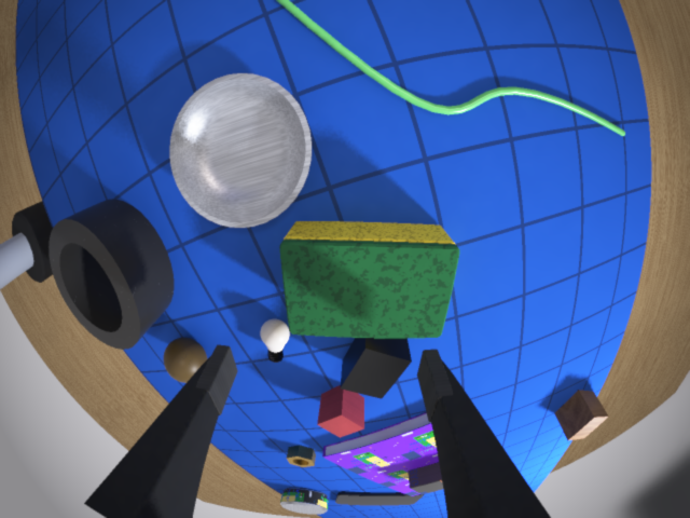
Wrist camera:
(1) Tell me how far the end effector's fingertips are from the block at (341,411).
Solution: 91 millimeters
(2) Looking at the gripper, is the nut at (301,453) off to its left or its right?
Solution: left
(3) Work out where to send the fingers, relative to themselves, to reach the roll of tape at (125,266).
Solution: left by 127 millimeters; up by 46 millimeters; forward by 20 millimeters
